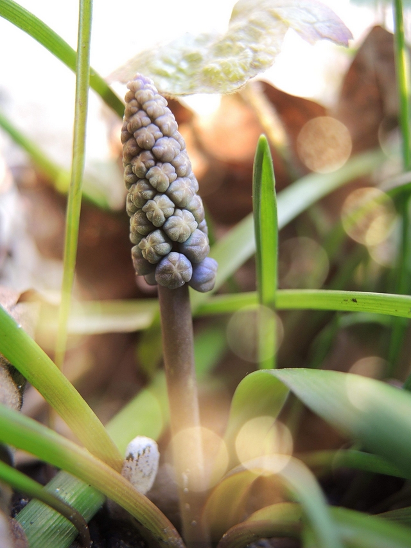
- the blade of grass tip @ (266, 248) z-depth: 10.0 cm
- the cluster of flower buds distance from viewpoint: 8.6 cm
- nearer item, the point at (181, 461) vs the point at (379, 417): The point at (379, 417)
